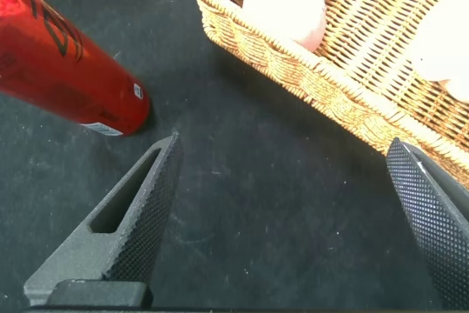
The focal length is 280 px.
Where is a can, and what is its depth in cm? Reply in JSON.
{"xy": [62, 74], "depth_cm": 15.6}
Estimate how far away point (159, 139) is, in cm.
24.7
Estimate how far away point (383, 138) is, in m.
0.20
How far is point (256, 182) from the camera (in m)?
0.23
